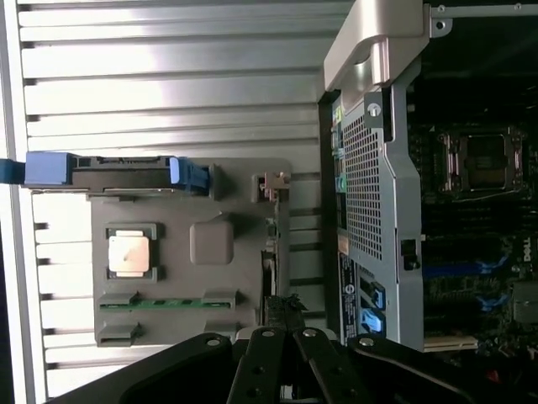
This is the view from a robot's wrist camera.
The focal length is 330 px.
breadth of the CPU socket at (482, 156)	8.7 centimetres
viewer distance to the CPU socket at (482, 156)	35.9 centimetres
